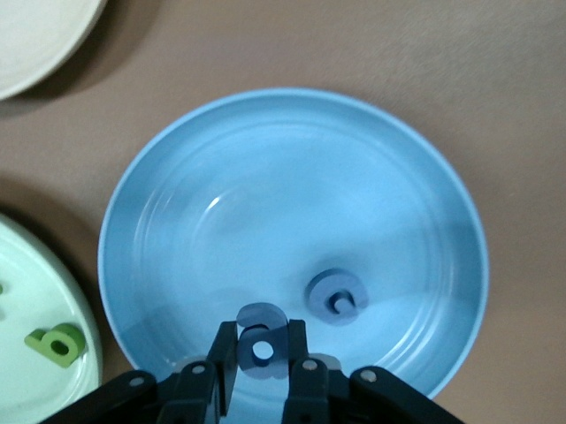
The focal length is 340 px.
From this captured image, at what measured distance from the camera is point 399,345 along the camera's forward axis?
19.5 centimetres

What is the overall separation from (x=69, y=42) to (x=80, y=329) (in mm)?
166

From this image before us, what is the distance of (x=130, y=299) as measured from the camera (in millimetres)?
196

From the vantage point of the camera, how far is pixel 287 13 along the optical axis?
0.554 feet

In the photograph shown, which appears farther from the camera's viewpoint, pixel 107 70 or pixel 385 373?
pixel 107 70

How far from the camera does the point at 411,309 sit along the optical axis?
19.1 centimetres

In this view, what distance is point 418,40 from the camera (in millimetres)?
167

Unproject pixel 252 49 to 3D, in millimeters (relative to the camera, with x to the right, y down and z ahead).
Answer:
(-17, -84, 174)

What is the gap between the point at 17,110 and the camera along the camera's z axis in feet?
0.630

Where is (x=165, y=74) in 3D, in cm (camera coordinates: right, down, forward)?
(-6.3, -7.4, 18.1)

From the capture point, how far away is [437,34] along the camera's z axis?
16.6 centimetres

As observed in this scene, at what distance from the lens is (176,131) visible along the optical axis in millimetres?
163

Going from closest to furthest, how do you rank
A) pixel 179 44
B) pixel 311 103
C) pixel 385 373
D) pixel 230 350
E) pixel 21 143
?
pixel 385 373 < pixel 230 350 < pixel 311 103 < pixel 179 44 < pixel 21 143

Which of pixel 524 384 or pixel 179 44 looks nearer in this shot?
pixel 179 44

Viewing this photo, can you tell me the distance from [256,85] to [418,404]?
0.155 m

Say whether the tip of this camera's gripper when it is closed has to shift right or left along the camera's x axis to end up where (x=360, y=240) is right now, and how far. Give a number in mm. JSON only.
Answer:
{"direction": "right", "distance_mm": 52}

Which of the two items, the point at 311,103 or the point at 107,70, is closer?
the point at 311,103

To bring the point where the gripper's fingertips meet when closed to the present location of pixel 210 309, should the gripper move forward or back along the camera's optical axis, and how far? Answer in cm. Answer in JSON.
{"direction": "forward", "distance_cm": 4.1}

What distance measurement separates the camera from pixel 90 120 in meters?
0.190

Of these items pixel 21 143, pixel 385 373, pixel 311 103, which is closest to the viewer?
pixel 385 373

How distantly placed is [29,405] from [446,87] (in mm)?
331

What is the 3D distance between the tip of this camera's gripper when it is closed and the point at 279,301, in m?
0.038

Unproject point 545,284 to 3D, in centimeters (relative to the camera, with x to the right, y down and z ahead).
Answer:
(14.8, 4.1, 19.3)

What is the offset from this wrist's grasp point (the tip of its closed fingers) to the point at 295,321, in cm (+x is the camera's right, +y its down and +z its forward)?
(1.6, -1.1, -0.9)

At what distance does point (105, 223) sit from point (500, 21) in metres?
0.220

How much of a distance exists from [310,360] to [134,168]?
0.122 m

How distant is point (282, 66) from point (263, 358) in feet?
0.462
